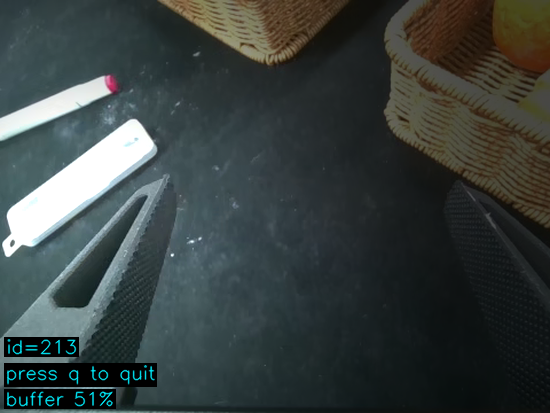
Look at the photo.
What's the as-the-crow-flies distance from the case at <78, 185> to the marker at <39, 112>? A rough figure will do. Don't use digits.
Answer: one hundred five millimetres
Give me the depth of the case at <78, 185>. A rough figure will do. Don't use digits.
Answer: two hundred eighty-eight millimetres
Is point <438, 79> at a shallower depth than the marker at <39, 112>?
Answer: yes
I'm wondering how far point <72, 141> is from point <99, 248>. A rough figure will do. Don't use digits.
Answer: two hundred seventy-nine millimetres
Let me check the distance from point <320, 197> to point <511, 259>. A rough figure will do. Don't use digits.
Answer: one hundred sixty-one millimetres
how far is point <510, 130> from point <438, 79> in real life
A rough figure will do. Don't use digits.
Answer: forty millimetres
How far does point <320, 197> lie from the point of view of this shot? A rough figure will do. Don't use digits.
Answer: two hundred forty-four millimetres
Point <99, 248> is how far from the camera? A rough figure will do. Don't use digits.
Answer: ninety-three millimetres
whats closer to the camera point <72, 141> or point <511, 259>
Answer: point <511, 259>
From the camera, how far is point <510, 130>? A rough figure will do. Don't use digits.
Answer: one hundred sixty-five millimetres
